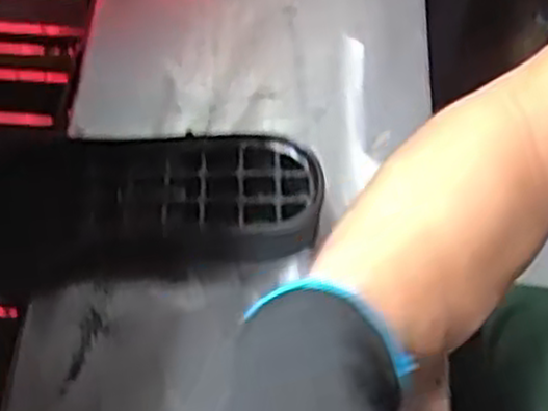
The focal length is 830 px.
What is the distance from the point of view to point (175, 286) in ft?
1.517

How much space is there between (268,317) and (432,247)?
0.306ft

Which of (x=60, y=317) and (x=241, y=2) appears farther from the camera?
(x=241, y=2)

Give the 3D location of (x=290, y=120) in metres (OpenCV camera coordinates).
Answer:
(0.010, -0.054, 0.531)

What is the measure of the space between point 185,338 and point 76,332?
60 millimetres

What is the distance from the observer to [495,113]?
1.261 ft

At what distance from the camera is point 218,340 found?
0.442 m

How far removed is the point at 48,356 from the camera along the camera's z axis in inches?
17.11

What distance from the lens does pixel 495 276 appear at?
36.9 cm

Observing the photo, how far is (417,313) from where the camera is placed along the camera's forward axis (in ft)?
1.089

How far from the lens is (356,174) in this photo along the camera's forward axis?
20.11 inches

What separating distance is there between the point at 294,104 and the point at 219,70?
5.4 centimetres

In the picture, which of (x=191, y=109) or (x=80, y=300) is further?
(x=191, y=109)

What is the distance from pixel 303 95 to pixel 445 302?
0.241 metres

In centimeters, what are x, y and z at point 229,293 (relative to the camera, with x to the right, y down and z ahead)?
(-2.5, 4.9, 46.1)

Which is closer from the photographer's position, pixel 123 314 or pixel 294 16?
pixel 123 314

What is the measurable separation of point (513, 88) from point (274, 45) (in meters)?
0.214

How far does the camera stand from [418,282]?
333 millimetres

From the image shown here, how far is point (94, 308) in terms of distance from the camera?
0.454 metres

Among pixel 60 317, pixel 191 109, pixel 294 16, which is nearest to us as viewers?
pixel 60 317

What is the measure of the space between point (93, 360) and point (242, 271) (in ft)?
0.326

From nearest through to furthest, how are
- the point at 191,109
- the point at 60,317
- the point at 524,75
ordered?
the point at 524,75 → the point at 60,317 → the point at 191,109

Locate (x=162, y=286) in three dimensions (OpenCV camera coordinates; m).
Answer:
(-0.062, 0.045, 0.461)
